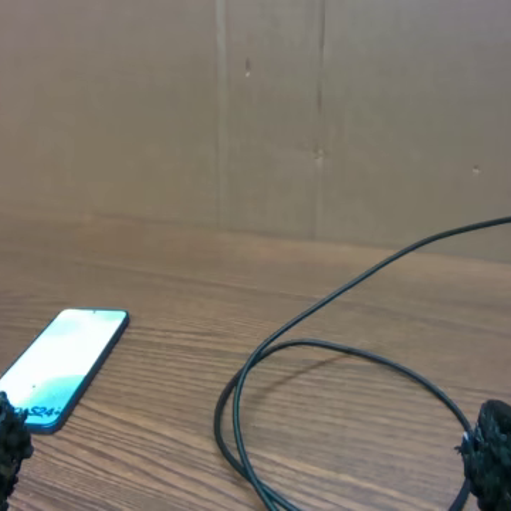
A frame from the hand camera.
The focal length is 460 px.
[request] How close are the fingertips to the phone seen at (47, 378), distance-wise (centimeters)? A rough figure will do. Reply in plain English.
[reply] Straight-line range from the fingertips to the phone seen at (47, 378): 34 cm.
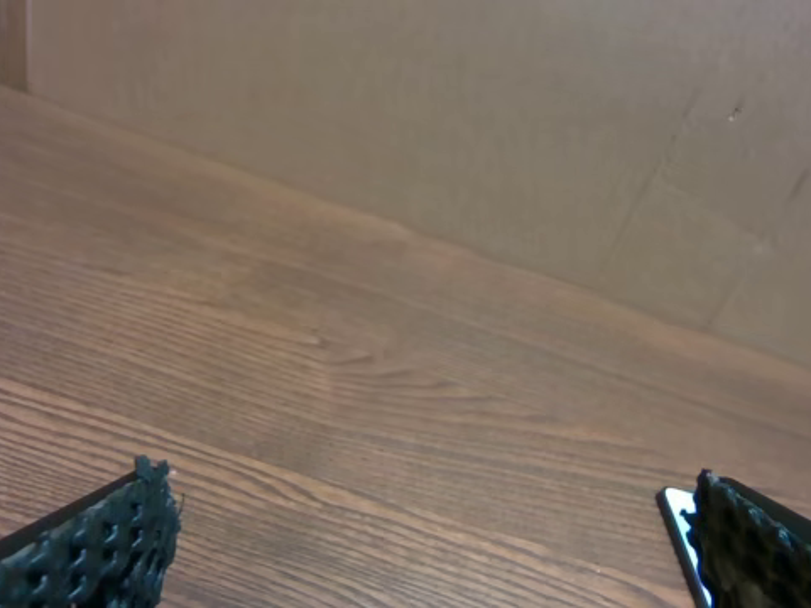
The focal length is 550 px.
[request] How close are the fingertips to the phone seen at (676, 499), distance-wise (centimeters)? A rough figure will do. Reply in plain English.
[reply] Straight-line range from the fingertips to the phone seen at (676, 499): 33 cm.
